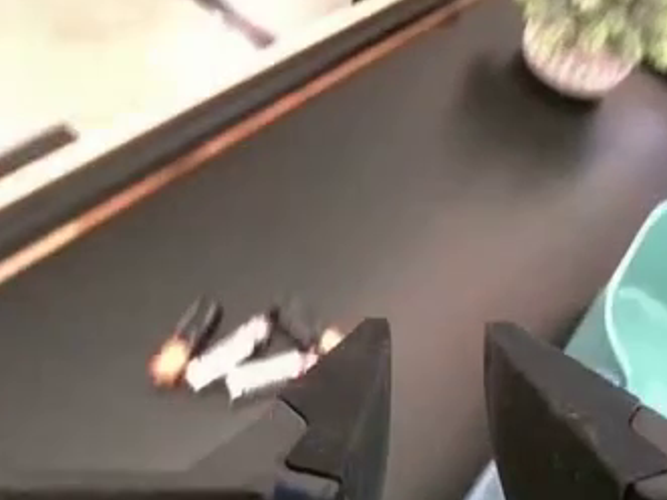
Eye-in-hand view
From where the camera is, is the point at column 140, row 35 the more distant one compared to the point at column 488, row 470?
a: Yes
b: No
-> a
how far is the point at column 573, row 347 from the point at column 202, row 148 in real life
a: 504 millimetres
b: 250 millimetres
-> b
camera to the point at column 232, row 464 distance pls
a: 126 millimetres
b: 62 millimetres
-> b
If you measured straight from the point at column 3, row 130 to the point at column 488, row 470 with a ruler, what would you get?
a: 2602 millimetres
b: 1388 millimetres
-> b
I'd like the distance from the camera to the point at column 3, row 130.
a: 217 millimetres
b: 757 millimetres
c: 405 millimetres
d: 1416 millimetres
-> d
Give me the range from the camera to the point at column 202, row 148.
a: 641 millimetres
b: 412 millimetres
-> b
